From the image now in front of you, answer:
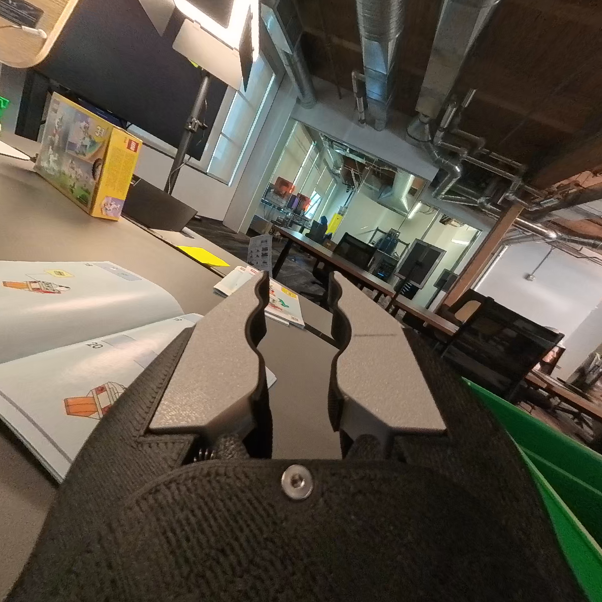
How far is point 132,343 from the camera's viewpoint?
20.7cm

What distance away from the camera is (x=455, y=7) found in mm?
2045

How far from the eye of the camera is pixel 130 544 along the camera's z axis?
43 millimetres

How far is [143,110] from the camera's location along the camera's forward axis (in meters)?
1.59

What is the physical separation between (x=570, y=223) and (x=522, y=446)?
6.45m

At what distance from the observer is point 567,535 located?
0.10 m

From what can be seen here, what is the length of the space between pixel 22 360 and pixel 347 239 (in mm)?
3296

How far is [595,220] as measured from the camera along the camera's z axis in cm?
412.4

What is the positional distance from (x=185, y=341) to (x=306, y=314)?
1.377 feet

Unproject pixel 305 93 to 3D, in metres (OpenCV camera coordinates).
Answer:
(0.057, -3.490, 4.422)

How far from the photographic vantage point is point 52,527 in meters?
0.05

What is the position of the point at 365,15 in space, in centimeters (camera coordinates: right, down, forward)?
(58.4, -262.4, 241.4)

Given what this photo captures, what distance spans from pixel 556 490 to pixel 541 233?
5.73 metres

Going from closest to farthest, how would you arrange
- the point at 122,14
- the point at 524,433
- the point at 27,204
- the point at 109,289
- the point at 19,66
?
the point at 524,433 → the point at 109,289 → the point at 27,204 → the point at 19,66 → the point at 122,14

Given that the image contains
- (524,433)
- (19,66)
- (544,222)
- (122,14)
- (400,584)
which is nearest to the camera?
(400,584)

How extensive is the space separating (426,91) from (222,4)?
3678mm

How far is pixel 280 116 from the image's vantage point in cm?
488.3

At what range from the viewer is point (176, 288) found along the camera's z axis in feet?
1.14

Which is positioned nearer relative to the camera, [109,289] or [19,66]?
[109,289]

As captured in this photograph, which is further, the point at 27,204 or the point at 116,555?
the point at 27,204

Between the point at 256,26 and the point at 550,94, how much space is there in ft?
12.83

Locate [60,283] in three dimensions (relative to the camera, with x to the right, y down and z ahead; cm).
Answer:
(-21.0, -1.5, 23.0)

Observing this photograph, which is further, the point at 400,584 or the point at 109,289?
the point at 109,289
